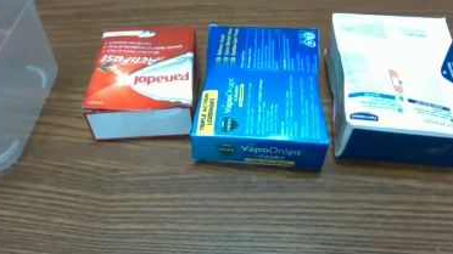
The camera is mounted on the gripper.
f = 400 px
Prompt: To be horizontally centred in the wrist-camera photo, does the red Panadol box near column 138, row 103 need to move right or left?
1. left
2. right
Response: 2

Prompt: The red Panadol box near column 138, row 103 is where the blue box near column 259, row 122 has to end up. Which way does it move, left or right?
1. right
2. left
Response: 2

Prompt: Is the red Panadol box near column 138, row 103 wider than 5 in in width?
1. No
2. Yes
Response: 1

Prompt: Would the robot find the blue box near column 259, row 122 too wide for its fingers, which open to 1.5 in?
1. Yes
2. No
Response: 1

